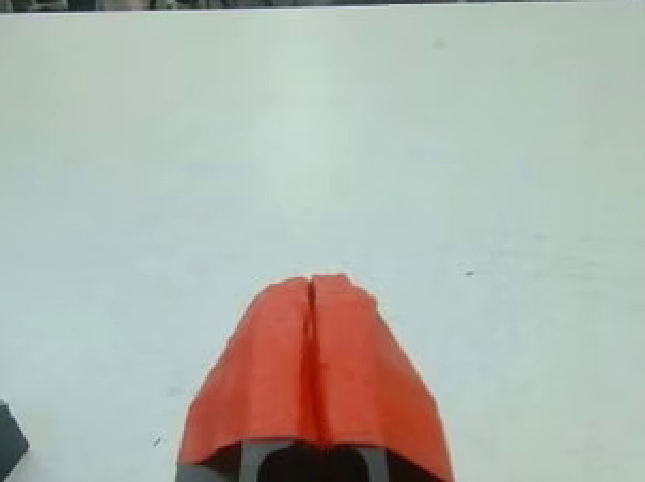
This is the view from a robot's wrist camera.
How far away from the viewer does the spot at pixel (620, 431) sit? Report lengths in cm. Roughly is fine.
About 18 cm

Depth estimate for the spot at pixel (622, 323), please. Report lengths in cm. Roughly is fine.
About 22 cm

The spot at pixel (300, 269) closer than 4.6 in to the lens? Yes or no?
No

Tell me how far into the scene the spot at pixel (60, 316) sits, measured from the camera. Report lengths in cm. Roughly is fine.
About 25 cm

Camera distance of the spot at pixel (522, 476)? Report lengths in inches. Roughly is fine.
About 7 in

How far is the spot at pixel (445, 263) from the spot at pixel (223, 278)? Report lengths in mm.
About 91 mm

